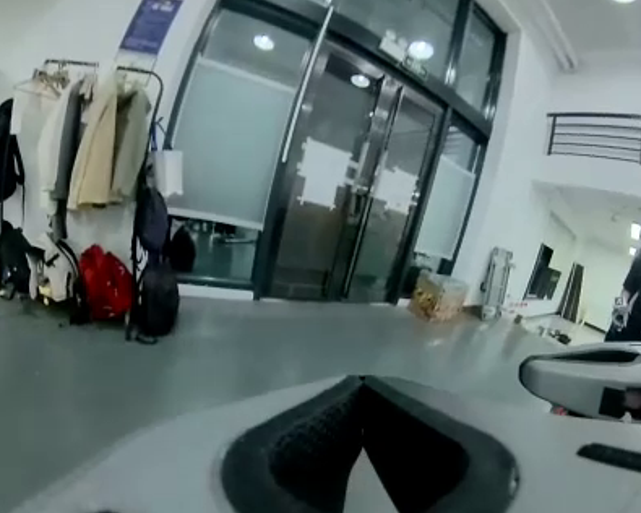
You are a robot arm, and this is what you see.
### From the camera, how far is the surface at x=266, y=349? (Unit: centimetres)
Depth: 164.9 centimetres.

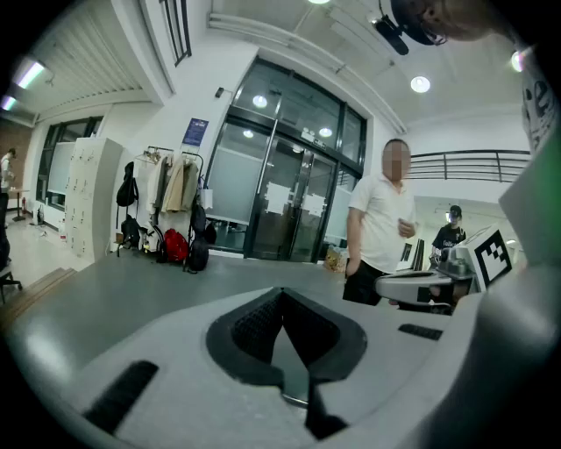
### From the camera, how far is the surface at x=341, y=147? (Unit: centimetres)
Depth: 307.6 centimetres.

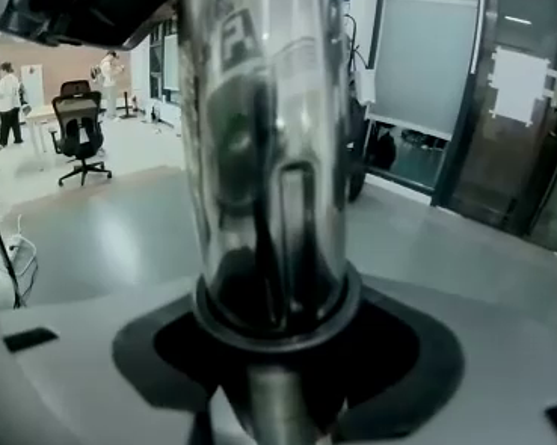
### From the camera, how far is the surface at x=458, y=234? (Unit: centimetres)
Depth: 168.8 centimetres.

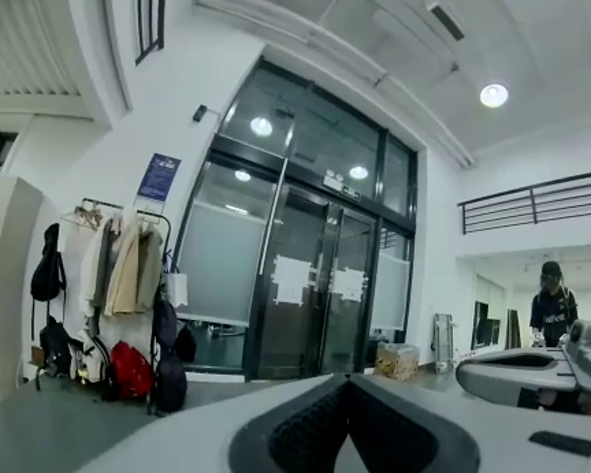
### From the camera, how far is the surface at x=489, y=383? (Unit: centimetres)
Depth: 9.0 centimetres.

